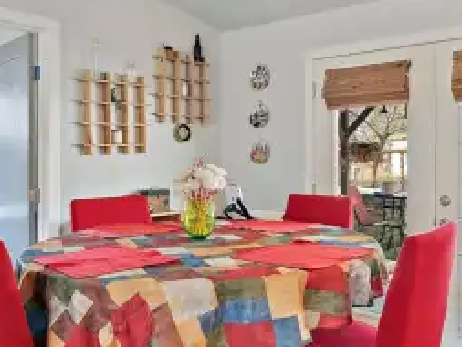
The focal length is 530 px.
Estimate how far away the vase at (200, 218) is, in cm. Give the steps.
Endpoints: (199, 197), (198, 239)
Real size ≈ 17.6 cm
Size in pixels = √((199 − 198)² + (239 − 197)²) = 42 px
Depth = focal length × real size / size in pixels = 530 × 17.6 / 42 = 222.1 cm
